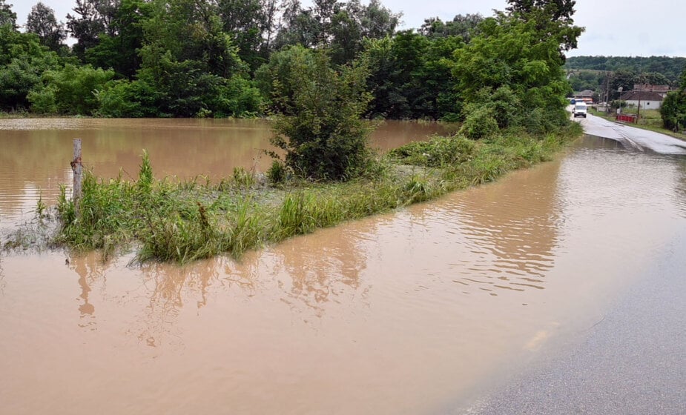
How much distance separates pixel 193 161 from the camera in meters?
16.6

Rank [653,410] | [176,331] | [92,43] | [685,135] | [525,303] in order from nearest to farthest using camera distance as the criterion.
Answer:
[653,410] → [176,331] → [525,303] → [685,135] → [92,43]

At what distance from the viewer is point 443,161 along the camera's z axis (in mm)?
15125

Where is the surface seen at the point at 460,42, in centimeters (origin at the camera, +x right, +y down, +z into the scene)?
(943, -1319, 4231)

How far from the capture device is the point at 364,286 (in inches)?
252

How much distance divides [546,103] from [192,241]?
2519 cm

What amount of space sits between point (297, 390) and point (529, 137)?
20.8 metres

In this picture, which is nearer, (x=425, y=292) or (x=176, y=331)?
(x=176, y=331)

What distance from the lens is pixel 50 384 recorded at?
13.4 ft

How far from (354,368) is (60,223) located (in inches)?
230

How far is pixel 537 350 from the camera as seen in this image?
16.0 ft

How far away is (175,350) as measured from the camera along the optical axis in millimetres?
4703

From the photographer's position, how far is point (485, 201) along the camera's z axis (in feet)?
38.4

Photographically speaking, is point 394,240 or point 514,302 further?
point 394,240

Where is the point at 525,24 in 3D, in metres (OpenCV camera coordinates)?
(9.66, -9.68, 28.02)

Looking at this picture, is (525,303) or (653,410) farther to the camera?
(525,303)

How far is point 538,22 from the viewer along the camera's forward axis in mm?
30328

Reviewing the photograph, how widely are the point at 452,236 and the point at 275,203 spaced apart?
3.32m

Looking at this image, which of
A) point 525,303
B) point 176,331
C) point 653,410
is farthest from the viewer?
point 525,303

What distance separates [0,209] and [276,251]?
5311 mm

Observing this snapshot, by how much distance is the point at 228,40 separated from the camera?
4156 cm

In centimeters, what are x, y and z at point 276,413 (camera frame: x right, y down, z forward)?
(-48, 149, 384)

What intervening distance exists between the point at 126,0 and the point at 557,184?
44.7m
